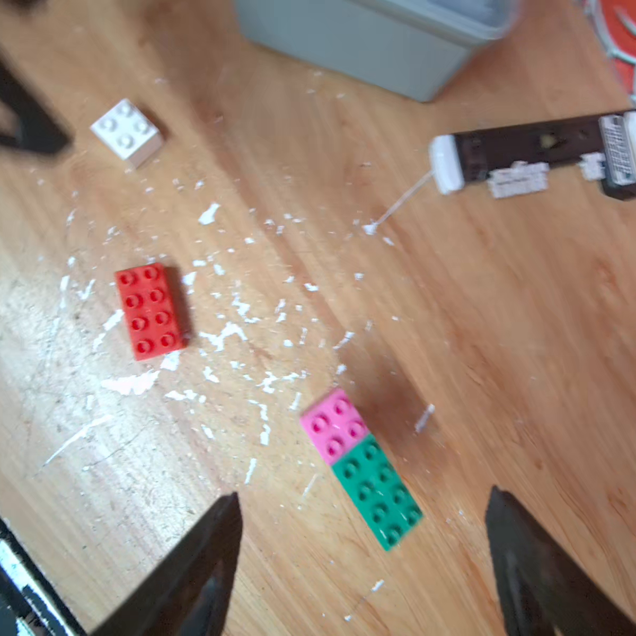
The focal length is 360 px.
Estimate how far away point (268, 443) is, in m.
0.298
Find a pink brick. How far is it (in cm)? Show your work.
Position in the image: (331, 422)
Opposite edges: (318, 402), (350, 449)
Span in pixels = √((350 − 318)² + (449 − 402)²) = 57 px
Actual span ≈ 3.3 cm
Depth = focal length × actual span / span in pixels = 360 × 3.3 / 57 = 20.8 cm
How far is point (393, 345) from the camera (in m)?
0.332
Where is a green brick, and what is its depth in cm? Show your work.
Position in the image: (391, 513)
Opposite edges: (350, 450), (404, 533)
Span in pixels = √((404 − 350)² + (533 − 450)²) = 99 px
Actual span ≈ 6.1 cm
Depth = focal length × actual span / span in pixels = 360 × 6.1 / 99 = 22.2 cm
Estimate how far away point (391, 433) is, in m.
0.326
